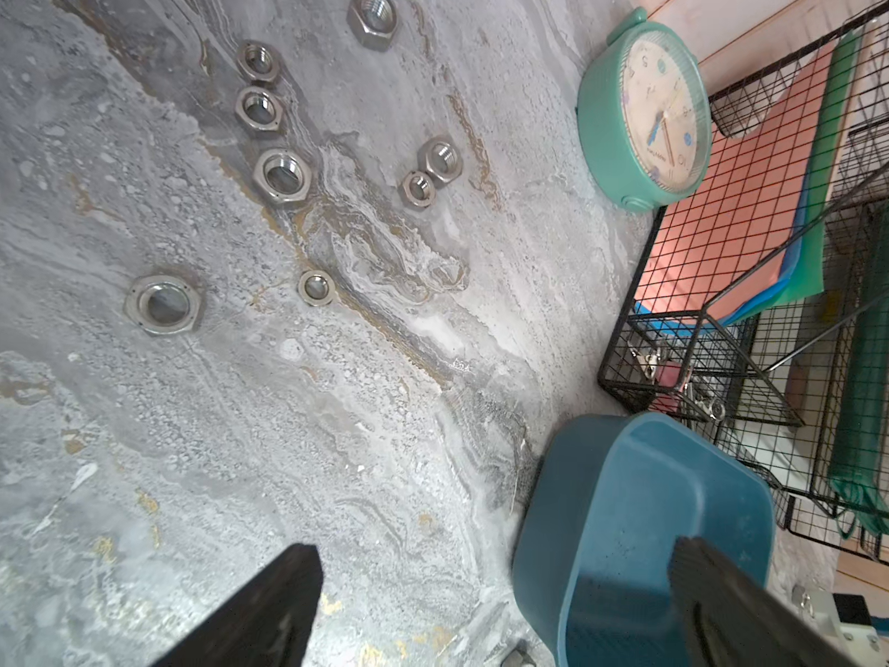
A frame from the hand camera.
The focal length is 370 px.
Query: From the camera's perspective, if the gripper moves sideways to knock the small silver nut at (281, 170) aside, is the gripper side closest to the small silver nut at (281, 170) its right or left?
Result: left
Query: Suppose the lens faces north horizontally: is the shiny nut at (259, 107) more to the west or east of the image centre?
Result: west
